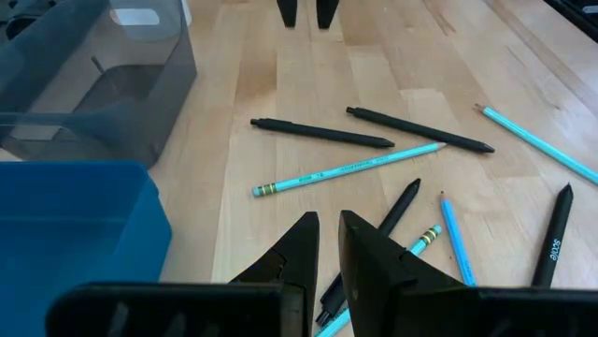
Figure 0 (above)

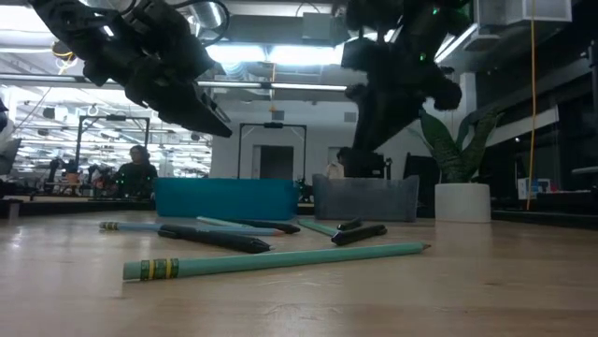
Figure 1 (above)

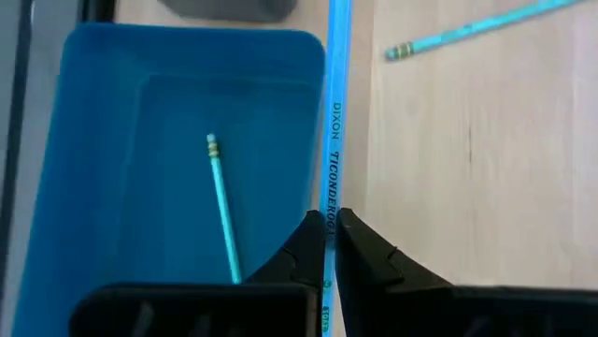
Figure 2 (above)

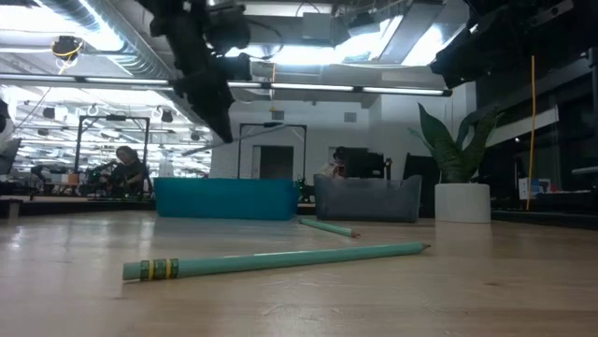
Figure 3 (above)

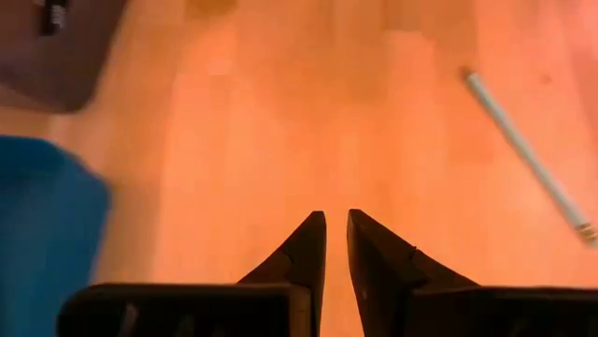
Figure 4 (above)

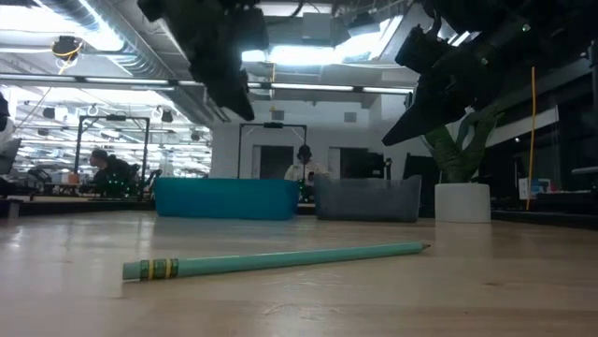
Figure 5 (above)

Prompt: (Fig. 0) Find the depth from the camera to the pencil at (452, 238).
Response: 23.1 cm.

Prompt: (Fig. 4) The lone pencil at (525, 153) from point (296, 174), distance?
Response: 20.5 cm.

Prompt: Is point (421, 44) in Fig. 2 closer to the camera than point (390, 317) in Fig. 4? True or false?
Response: False.

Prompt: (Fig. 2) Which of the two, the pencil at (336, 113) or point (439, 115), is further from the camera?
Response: Point (439, 115).

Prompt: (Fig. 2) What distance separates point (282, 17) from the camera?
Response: 25.1 cm.

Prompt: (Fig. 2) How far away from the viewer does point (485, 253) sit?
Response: 21.2 cm.

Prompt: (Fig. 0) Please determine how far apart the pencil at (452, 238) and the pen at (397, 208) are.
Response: 4.6 cm.

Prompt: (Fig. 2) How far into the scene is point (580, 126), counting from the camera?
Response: 20.8 cm.

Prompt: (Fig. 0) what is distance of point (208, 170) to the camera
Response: 28.2 cm.

